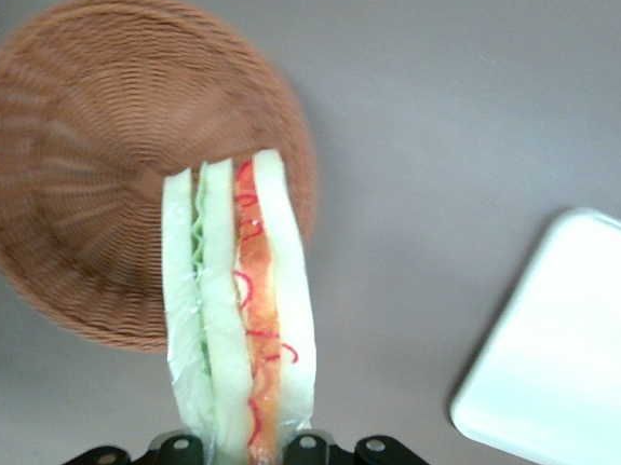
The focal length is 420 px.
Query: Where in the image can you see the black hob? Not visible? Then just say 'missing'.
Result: missing
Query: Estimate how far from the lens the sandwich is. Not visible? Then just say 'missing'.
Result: About 13.5 centimeters.
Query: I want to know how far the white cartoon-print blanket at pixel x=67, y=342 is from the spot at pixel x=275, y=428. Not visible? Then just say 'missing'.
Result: missing
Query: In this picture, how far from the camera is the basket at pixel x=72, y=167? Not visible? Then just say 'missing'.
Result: About 38.2 centimeters.
